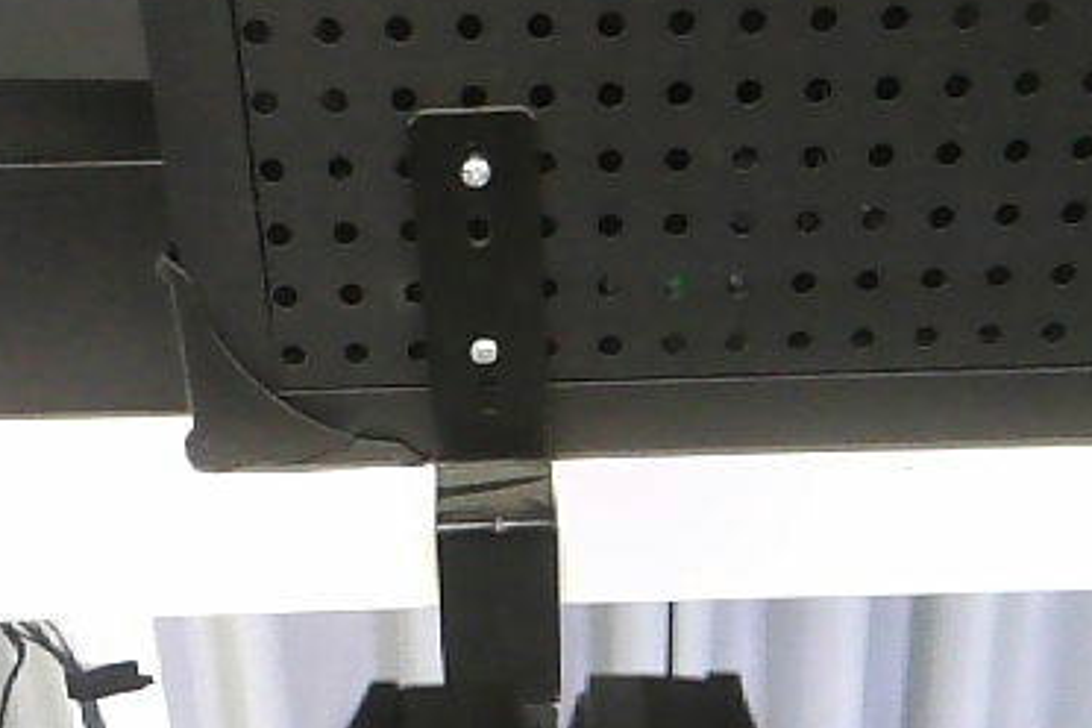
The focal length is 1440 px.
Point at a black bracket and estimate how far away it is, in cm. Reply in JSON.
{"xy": [471, 157], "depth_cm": 33.6}
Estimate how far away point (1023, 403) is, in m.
0.373
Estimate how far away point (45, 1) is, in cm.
38.3
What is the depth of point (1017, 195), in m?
0.346
